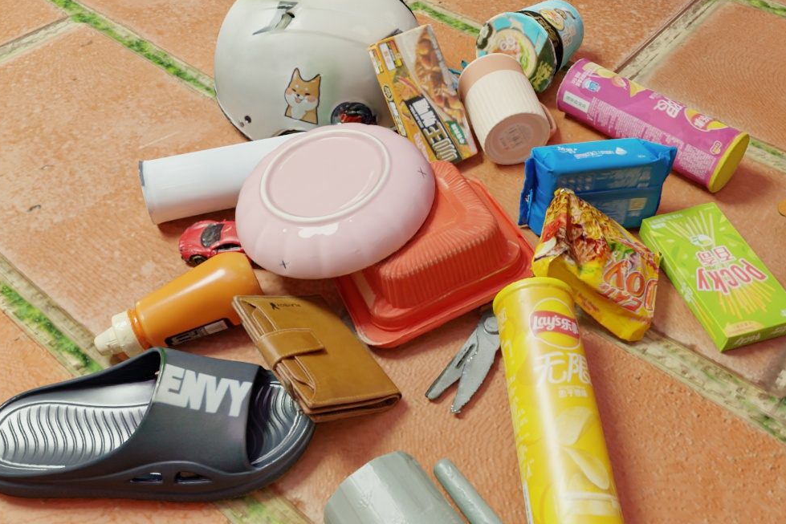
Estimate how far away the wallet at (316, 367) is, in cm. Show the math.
Edge pixels: (234, 297), (400, 398)
Actual size parallel to the image plane ≈ 16.2 cm
Size in the image = √((400 − 234)² + (398 − 297)²) = 194 px
Focal length ≈ 740 px
Distance = focal length × actual size / size in the image = 740 × 16.2 / 194 = 61.8 cm
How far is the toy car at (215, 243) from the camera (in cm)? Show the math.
Edge pixels: (178, 249), (237, 232)
Actual size parallel to the image plane ≈ 6.1 cm
Size in the image = √((237 − 178)² + (249 − 232)²) = 61 px
Distance = focal length × actual size / size in the image = 740 × 6.1 / 61 = 74.0 cm
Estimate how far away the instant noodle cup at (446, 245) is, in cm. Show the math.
Edge pixels: (348, 311), (500, 205)
Actual size parallel to the image plane ≈ 17.7 cm
Size in the image = √((500 − 348)² + (311 − 205)²) = 185 px
Distance = focal length × actual size / size in the image = 740 × 17.7 / 185 = 70.8 cm
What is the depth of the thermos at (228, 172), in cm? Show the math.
Edge pixels: (137, 165), (302, 134)
Actual size parallel to the image plane ≈ 17.7 cm
Size in the image = √((302 − 137)² + (165 − 134)²) = 168 px
Distance = focal length × actual size / size in the image = 740 × 17.7 / 168 = 78.0 cm
